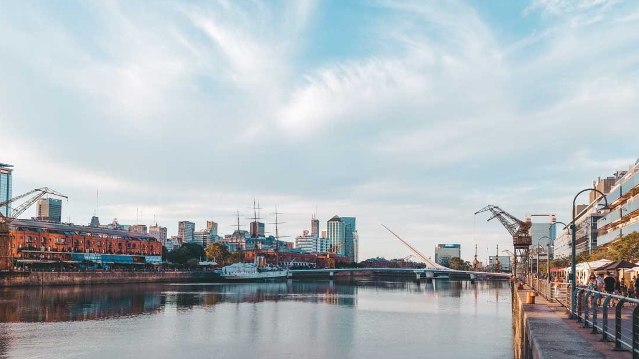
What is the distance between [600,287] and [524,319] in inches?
744

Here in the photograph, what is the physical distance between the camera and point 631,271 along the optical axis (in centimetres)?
5721

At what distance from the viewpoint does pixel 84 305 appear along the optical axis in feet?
219

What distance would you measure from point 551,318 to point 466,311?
1594 inches

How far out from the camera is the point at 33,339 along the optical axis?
3706cm

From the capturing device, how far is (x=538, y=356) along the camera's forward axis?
15.8 m

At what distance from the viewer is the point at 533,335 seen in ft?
64.3

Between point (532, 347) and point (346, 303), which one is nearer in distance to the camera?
point (532, 347)

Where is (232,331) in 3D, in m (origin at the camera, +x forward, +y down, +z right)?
(42.99, 11.17, -6.38)

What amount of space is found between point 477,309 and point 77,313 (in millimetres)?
44489

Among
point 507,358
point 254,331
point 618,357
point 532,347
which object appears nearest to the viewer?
point 618,357

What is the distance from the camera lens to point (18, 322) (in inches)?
1880

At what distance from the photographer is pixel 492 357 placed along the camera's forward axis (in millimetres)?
32953

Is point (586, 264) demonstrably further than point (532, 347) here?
Yes

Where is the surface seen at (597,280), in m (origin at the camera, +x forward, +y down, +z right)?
(39.81, 6.87, 18.83)

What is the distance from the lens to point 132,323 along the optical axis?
47756 millimetres

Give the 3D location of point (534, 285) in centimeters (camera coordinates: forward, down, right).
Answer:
(6298, 1137, 2311)

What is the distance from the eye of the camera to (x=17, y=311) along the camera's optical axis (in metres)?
57.2

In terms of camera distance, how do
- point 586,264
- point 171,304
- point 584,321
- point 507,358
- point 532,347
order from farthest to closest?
point 171,304
point 586,264
point 507,358
point 584,321
point 532,347

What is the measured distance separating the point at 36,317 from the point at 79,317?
3820 mm

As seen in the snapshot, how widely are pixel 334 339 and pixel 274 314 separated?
68.7 ft

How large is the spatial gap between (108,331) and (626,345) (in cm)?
3614
